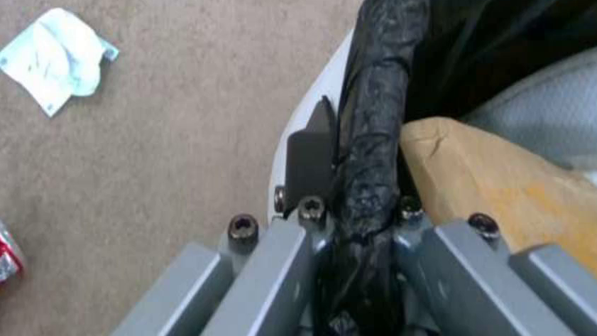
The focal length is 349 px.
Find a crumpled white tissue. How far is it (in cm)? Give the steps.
Pixel: (58, 57)
Endpoints: (26, 27), (94, 92)
Apparent size = √((94 − 26)² + (92 − 27)²) = 94 px
Real size ≈ 11.0 cm
Distance from the camera = focal length × real size ÷ apparent size = 349 × 11.0 ÷ 94 = 40.8 cm
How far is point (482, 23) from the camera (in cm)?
13.7
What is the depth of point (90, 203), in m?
0.397
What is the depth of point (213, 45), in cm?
50.8
